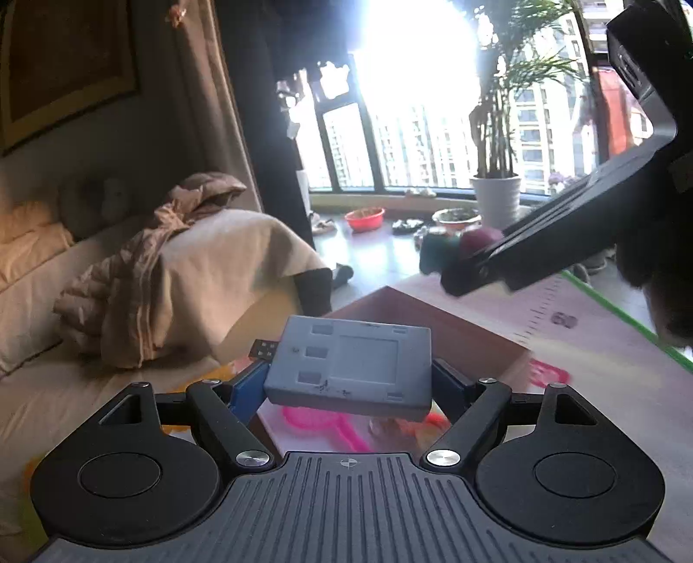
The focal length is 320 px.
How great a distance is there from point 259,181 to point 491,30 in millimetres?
1569

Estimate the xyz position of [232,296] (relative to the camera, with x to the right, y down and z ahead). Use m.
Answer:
(-0.219, 0.018, 0.592)

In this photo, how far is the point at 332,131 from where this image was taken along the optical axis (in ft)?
10.001

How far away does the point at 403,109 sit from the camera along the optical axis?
2.365 meters

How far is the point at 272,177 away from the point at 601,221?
3.740ft

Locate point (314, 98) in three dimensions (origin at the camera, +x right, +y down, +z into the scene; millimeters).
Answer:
(-344, -1922, 2922)

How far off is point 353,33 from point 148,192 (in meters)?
1.566

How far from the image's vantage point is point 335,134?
303.9 centimetres

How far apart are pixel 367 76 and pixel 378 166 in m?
0.854

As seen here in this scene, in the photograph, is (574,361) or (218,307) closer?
(574,361)

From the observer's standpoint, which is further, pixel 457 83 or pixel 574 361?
pixel 457 83

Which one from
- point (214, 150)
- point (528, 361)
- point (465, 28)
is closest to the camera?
point (528, 361)

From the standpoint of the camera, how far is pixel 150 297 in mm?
515

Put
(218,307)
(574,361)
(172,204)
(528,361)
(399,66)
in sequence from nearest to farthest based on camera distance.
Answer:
(528,361) → (574,361) → (218,307) → (172,204) → (399,66)

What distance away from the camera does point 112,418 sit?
6.9cm

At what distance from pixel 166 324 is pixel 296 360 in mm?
500

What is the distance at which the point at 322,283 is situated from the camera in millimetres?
682

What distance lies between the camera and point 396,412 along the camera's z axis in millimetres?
124

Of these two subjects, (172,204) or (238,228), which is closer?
(238,228)

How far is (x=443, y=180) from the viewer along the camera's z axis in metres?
2.453

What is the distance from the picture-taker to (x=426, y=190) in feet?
8.089

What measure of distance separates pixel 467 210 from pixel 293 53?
1566 mm

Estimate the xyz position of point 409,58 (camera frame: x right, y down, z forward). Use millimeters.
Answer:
(484, -1775, 2037)
